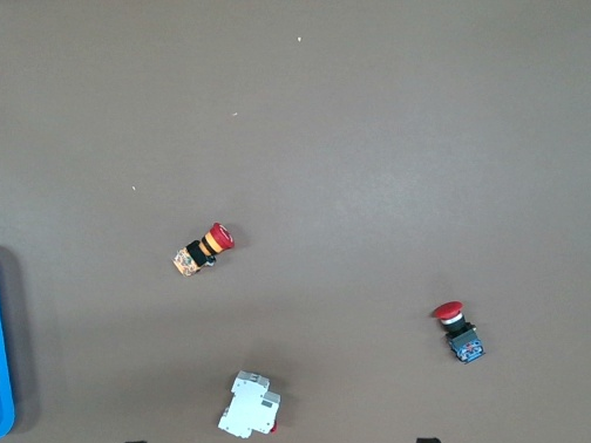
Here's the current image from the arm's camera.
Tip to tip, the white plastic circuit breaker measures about three inches.
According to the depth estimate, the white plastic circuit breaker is twenty-four inches from the camera.
